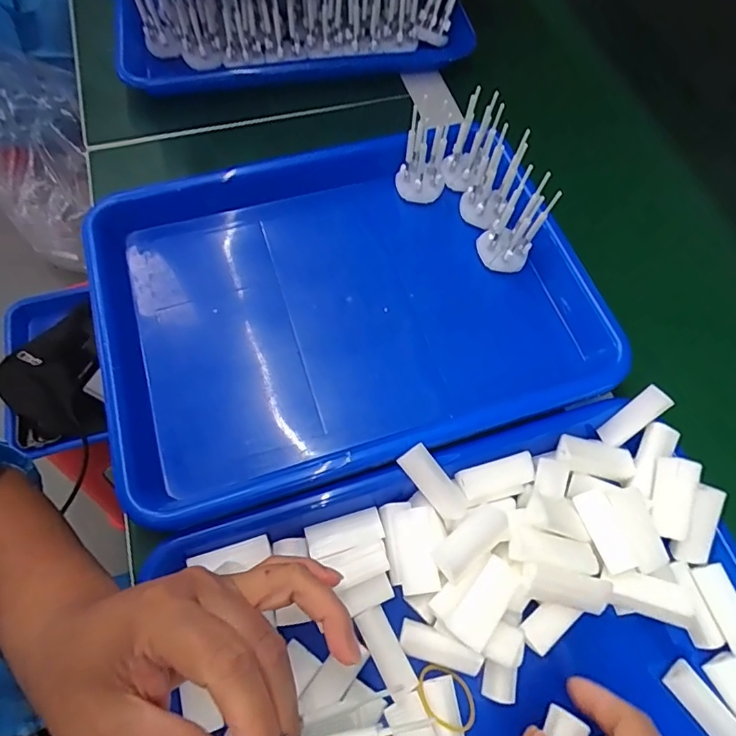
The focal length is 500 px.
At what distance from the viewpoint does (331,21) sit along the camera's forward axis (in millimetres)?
470

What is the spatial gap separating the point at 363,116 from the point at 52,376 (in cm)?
50.2

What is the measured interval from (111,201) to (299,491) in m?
0.246

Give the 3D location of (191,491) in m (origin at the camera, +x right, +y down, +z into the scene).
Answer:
(-0.107, 0.075, 0.301)

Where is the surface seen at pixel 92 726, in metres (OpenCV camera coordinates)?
(-0.101, 0.131, 0.183)

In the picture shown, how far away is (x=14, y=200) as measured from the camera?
922mm

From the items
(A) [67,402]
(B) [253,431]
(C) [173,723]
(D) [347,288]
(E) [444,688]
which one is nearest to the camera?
(C) [173,723]

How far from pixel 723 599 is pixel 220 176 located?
424 millimetres

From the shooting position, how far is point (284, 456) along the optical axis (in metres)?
0.317

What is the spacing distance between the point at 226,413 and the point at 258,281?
106 mm

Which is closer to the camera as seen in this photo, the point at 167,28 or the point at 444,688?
the point at 444,688

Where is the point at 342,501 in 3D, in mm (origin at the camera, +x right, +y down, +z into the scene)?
(-15, 79, 296)

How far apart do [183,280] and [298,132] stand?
0.211 meters

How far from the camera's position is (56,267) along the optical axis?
113.5 cm

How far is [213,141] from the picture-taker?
1.502ft

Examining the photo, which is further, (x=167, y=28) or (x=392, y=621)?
(x=167, y=28)

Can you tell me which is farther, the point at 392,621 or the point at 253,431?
the point at 253,431

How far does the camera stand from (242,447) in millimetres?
318

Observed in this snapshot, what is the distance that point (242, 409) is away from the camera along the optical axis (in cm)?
32.7

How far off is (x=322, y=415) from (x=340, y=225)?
16.6cm

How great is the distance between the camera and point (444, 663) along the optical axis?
27.6 centimetres

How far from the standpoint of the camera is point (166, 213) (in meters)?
0.375

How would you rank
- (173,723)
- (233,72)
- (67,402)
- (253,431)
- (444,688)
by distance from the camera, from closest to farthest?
(173,723) < (444,688) < (253,431) < (233,72) < (67,402)
